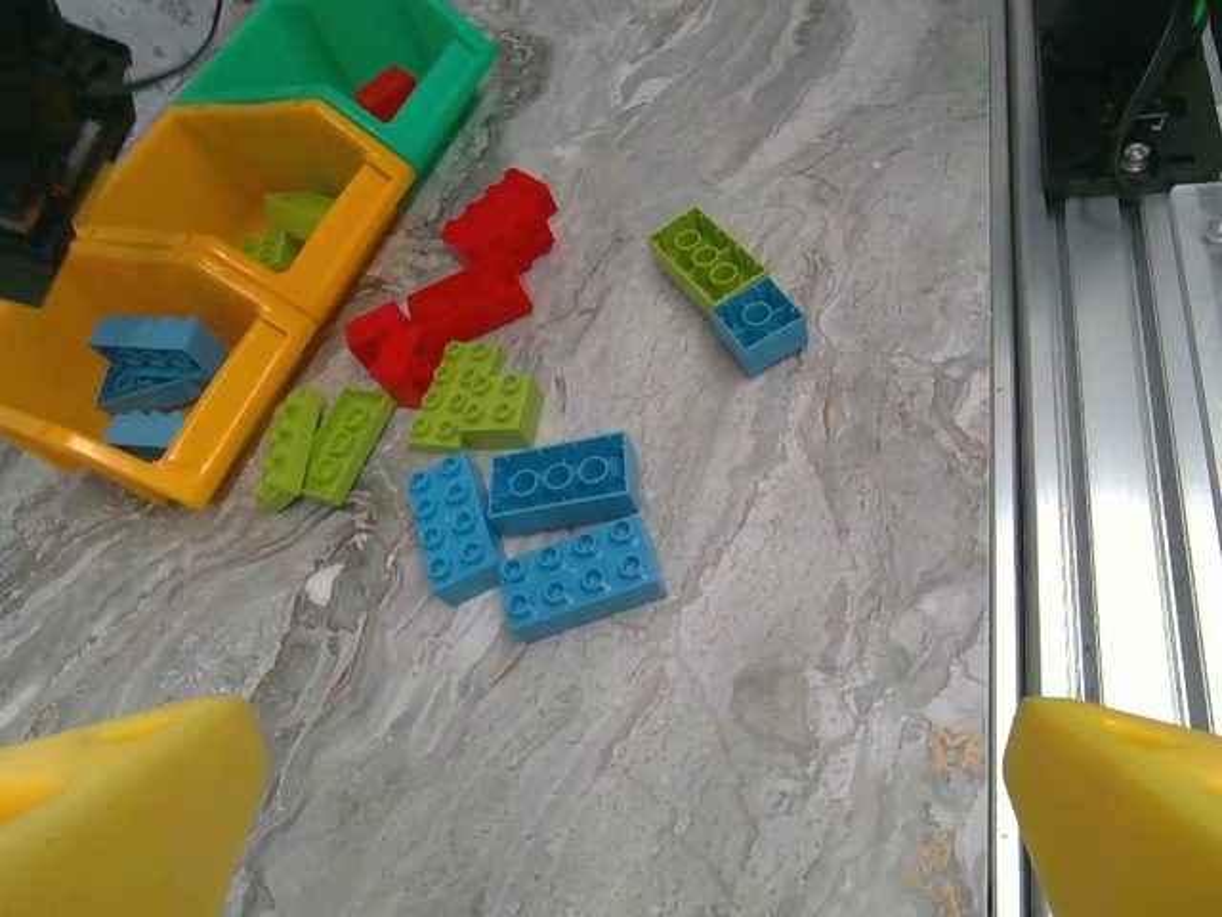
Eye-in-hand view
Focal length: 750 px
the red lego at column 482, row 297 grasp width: 3.8 centimetres
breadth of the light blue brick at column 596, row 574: 3.5 centimetres
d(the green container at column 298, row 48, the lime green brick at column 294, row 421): 33.5 centimetres
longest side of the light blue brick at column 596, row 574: 6.4 centimetres
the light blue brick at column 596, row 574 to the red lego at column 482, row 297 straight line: 17.8 centimetres
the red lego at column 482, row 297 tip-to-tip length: 5.6 centimetres
